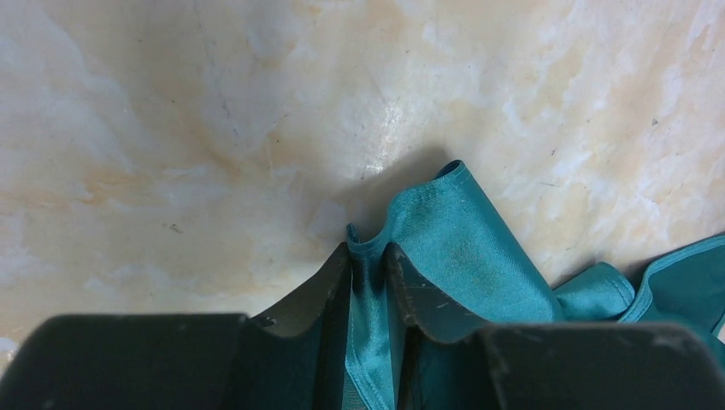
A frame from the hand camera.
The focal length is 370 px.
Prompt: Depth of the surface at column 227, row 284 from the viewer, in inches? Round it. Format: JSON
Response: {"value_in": 6}

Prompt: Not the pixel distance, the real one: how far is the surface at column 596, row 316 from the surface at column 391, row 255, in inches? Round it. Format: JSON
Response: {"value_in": 6}

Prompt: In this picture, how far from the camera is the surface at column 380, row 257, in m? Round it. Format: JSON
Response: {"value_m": 0.14}

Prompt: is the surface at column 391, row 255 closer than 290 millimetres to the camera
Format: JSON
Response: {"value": true}

